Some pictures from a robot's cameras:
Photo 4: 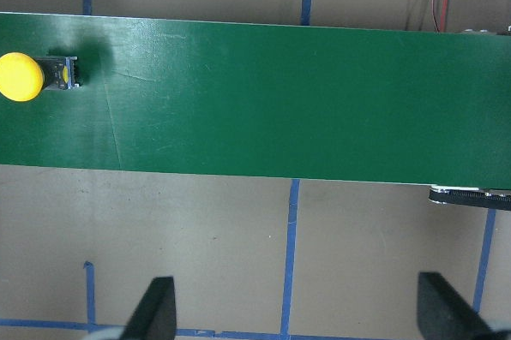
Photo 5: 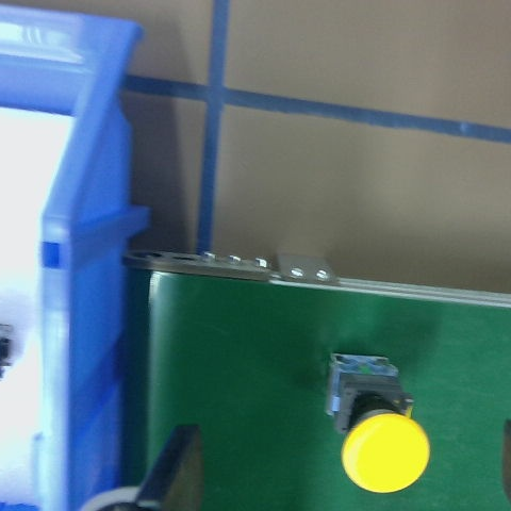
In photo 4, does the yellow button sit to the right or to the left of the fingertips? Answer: Left.
